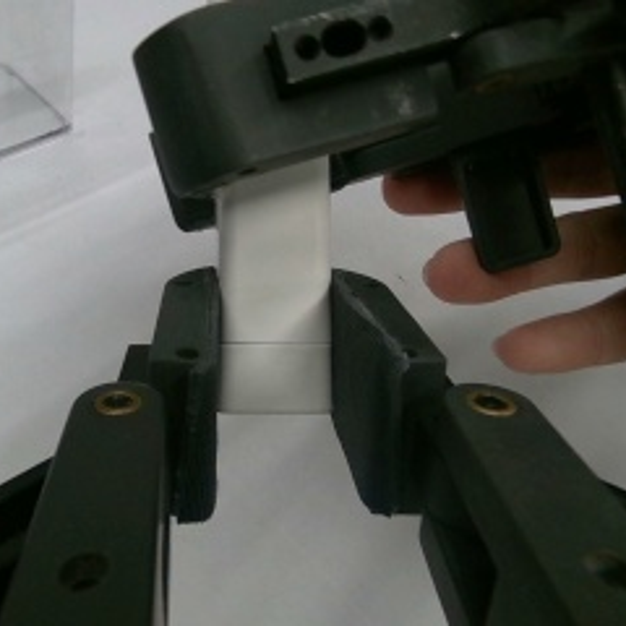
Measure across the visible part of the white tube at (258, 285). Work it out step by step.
Actual size ≈ 1.9 cm
Edges: (220, 285), (327, 285)
Size in the image = 327 − 220 = 107 px
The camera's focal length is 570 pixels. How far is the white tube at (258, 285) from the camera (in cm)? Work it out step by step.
Depth = focal length × actual size ÷ size in the image = 570 × 1.9 ÷ 107 = 10.1 cm
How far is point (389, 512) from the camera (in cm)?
8.3
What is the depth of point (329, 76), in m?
0.080
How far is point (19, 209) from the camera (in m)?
0.220
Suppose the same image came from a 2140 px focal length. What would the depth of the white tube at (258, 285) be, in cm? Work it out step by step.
Depth = focal length × actual size ÷ size in the image = 2140 × 1.9 ÷ 107 = 38.0 cm
